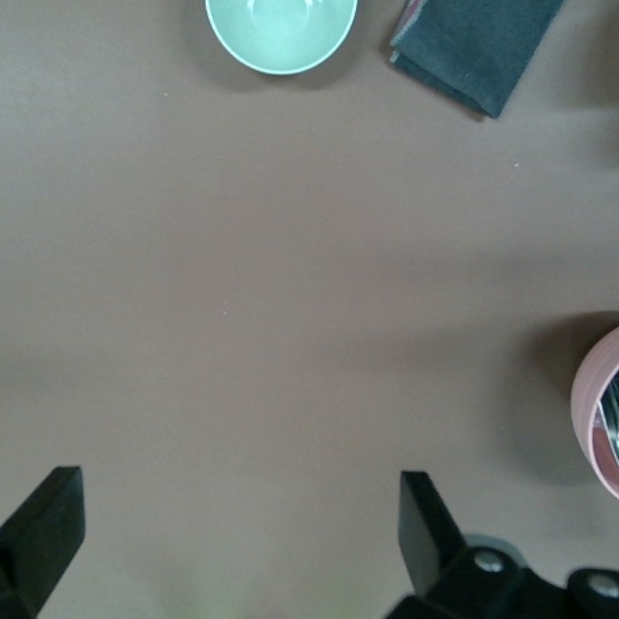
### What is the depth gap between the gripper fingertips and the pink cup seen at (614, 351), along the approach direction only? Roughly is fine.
32 centimetres.

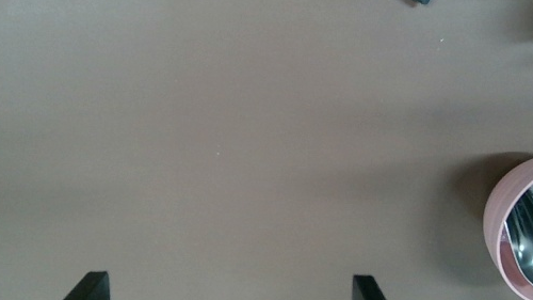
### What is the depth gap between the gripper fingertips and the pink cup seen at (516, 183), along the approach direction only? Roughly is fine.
32 centimetres.

